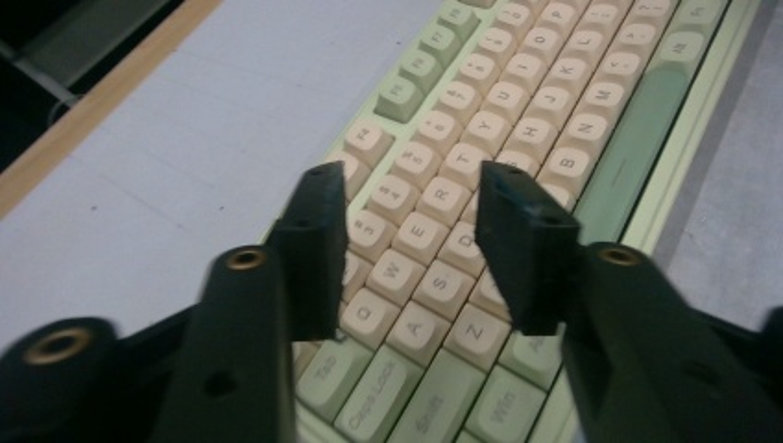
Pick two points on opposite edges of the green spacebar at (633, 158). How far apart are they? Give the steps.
True size ~ 1.7 cm
Endpoints: (609, 146), (650, 166)
Size in pixels = sqrt((650 - 609)**2 + (166 - 146)**2) = 46 px
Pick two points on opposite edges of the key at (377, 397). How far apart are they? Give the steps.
True size ~ 1.7 cm
Endpoints: (356, 385), (400, 412)
Size in pixels = sqrt((400 - 356)**2 + (412 - 385)**2) = 52 px
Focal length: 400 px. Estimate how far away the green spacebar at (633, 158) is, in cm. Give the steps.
Distance from the camera = focal length * true size / size in pixels = 400 * 1.7 / 46 = 14.8 cm
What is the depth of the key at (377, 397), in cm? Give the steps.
Distance from the camera = focal length * true size / size in pixels = 400 * 1.7 / 52 = 13.1 cm
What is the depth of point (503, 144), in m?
0.17
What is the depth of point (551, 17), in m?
0.20
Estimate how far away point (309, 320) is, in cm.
8.4
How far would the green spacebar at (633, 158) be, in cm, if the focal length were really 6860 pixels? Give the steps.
Distance from the camera = focal length * true size / size in pixels = 6860 * 1.7 / 46 = 253.5 cm
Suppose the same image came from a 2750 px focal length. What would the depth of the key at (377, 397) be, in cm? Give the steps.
Distance from the camera = focal length * true size / size in pixels = 2750 * 1.7 / 52 = 89.9 cm
